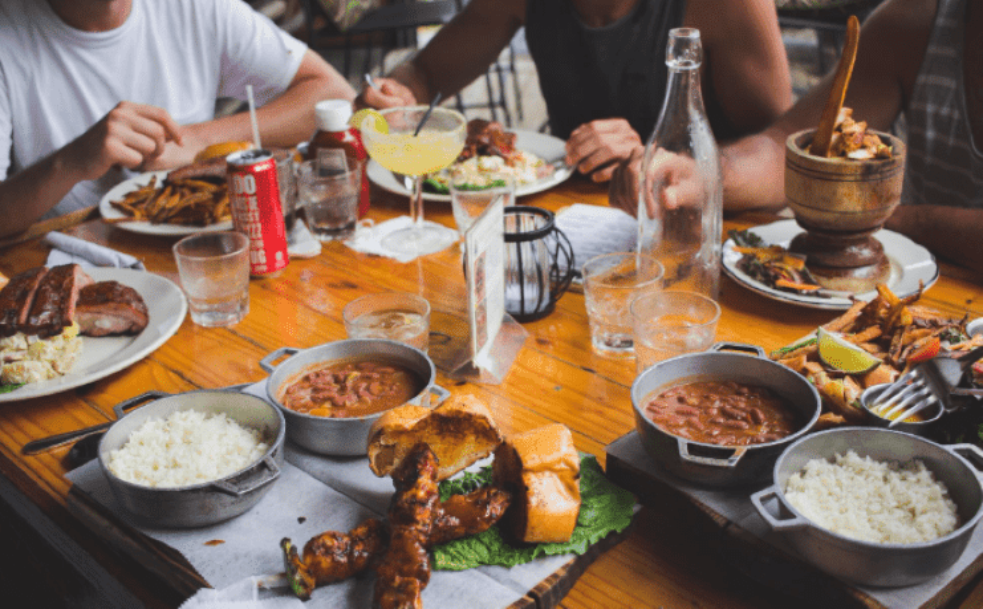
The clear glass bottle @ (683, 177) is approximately 8 centimeters in width.
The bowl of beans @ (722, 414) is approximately 15 centimeters in width.
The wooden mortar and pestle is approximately 12 centimeters in width.
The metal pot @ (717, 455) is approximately 15 centimeters in width.
